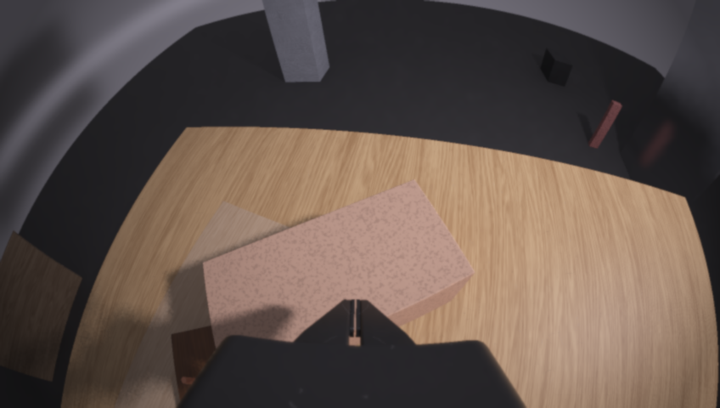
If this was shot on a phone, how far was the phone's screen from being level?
approx. 34°
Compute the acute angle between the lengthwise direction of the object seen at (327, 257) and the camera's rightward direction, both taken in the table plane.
approx. 22°
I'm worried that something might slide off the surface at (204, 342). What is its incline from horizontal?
approx. 0°
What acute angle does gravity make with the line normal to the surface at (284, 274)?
approx. 0°
